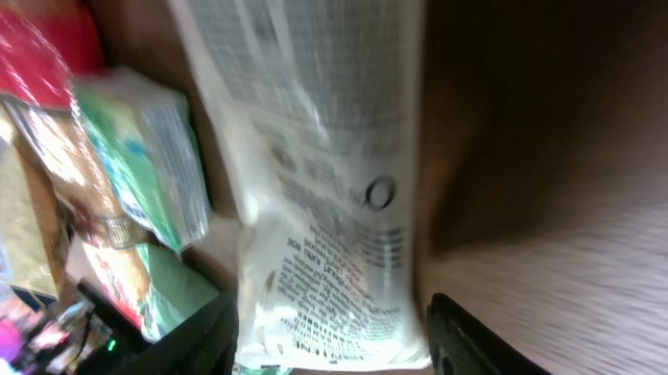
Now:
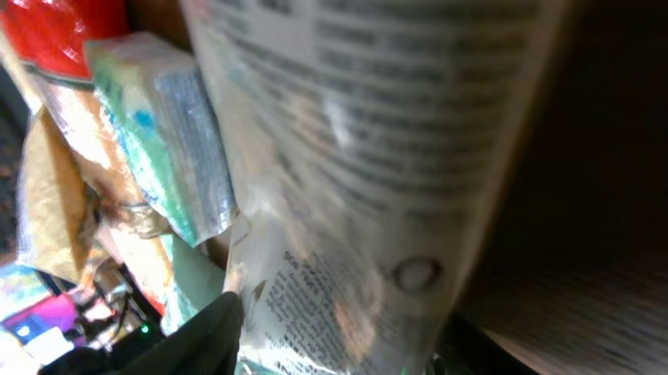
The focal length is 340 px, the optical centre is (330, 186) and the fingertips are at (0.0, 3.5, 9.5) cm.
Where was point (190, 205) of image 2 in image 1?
[173, 215]
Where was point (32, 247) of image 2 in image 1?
[8, 265]
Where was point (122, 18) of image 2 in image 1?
[100, 54]
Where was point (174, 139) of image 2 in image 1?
[160, 161]
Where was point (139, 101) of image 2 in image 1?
[131, 131]
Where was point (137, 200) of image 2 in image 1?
[114, 213]
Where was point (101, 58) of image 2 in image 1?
[90, 94]
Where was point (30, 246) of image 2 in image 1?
[5, 264]
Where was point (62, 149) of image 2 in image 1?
[35, 170]
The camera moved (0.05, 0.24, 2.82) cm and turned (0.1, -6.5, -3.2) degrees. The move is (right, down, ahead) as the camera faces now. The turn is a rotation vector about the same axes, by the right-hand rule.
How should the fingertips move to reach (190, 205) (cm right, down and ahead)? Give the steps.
Match in image 1: (173, 215)
Lens distortion: small
With the camera's turn undone = (173, 215) rotated by (-0.1, 6.5, 3.2) degrees = (216, 207)
Parallax in x = 216 - 190 = 26 px
Pixels from centre = 216 - 330 = -114 px
Depth = (focal length * move right - pixels from centre * move ahead) / parallax = (340 * 0.05 - (-114) * 2.82) / 26 = (17 - (-321.48)) / 26 = 338.48 / 26 = 13.0 cm
Right of the camera = (x - centre x) * depth / focal length = (190 - 330) * 13.0 / 340 = -5.4 cm
Down from the camera = (y - centre y) * depth / focal length = (205 - 186) * 13.0 / 340 = 0.7 cm
Offset = (right, down, depth) - fingertips = (-5.4, 0.7, 13.0) - (0.0, 3.5, 9.5) = (-5.4, -2.8, 3.5) cm
Is that point where the fingertips would close? no
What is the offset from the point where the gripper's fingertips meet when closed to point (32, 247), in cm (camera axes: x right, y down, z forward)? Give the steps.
Match in image 1: (8, 265)
Lens distortion: small
With the camera's turn undone = (8, 265) rotated by (-0.1, 6.5, 3.2) degrees = (71, 243)
Parallax in x = 71 - 32 = 39 px
Pixels from centre = 71 - 330 = -259 px
Depth = (focal length * move right - pixels from centre * move ahead) / parallax = (340 * 0.05 - (-259) * 2.82) / 39 = (17 - (-730.38)) / 39 = 747.38 / 39 = 19.2 cm
Right of the camera ≈ -17.1 cm
Down from the camera ≈ 3.5 cm
Offset = (right, down, depth) - fingertips = (-17.1, 3.5, 19.2) - (0.0, 3.5, 9.5) = (-17.1, 0.0, 9.7) cm
Is that point where the fingertips would close? no
